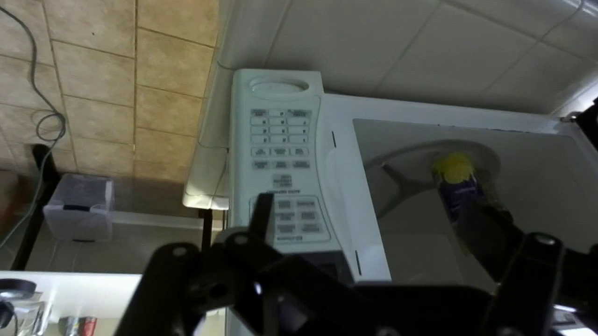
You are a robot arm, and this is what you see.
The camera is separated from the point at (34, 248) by 228.2 cm.
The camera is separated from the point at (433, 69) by 44.0 cm.
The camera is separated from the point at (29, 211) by 222.5 cm.
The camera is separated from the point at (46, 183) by 215.0 cm.
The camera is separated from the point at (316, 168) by 33.1 cm.
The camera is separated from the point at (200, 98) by 173.2 cm.
